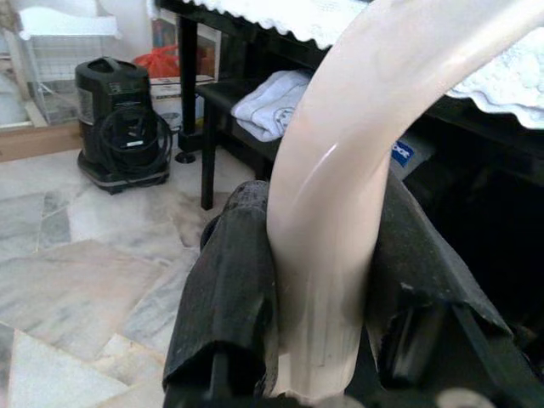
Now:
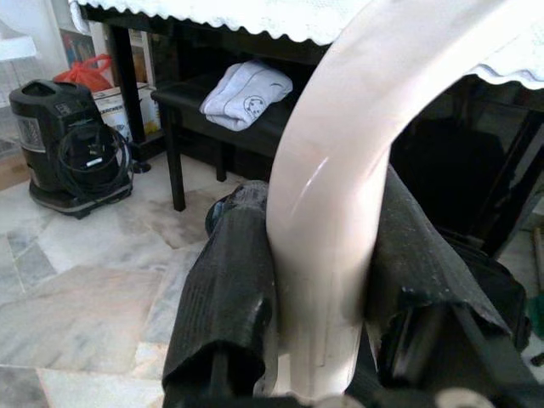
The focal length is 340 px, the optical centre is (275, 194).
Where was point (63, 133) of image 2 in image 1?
[109, 111]
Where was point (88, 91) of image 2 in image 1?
[146, 75]
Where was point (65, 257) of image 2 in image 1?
[84, 227]
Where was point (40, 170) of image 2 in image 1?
[86, 141]
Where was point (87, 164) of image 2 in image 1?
[128, 144]
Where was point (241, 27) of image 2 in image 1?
[289, 32]
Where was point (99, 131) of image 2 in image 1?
[144, 115]
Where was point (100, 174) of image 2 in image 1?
[138, 156]
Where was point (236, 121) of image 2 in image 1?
[263, 131]
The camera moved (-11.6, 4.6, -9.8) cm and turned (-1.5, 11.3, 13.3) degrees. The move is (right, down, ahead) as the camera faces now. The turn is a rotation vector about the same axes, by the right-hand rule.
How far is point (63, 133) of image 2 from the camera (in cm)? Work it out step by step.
Same point in image 1: (109, 111)
Lens distortion: small
Without the rotation = (109, 111) rotated by (1.5, -11.3, -13.3) degrees = (-4, 144)
Shift in x = -4 - 63 = -67 px
Pixels from centre = -4 - 275 = -279 px
Depth = (focal length * move right - pixels from centre * move ahead) / shift = (340 * (-11.6) - (-279) * (-9.8)) / (-67) = (-3944 - 2734.2) / (-67) = -6678.2 / (-67) = 99.7 cm
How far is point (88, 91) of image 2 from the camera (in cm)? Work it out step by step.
Same point in image 1: (146, 75)
Lens distortion: small
Without the rotation = (146, 75) rotated by (1.5, -11.3, -13.3) degrees = (31, 96)
Shift in x = 31 - 88 = -57 px
Pixels from centre = 31 - 275 = -244 px
Depth = (focal length * move right - pixels from centre * move ahead) / shift = (340 * (-11.6) - (-244) * (-9.8)) / (-57) = (-3944 - 2391.2) / (-57) = -6335.2 / (-57) = 111.1 cm
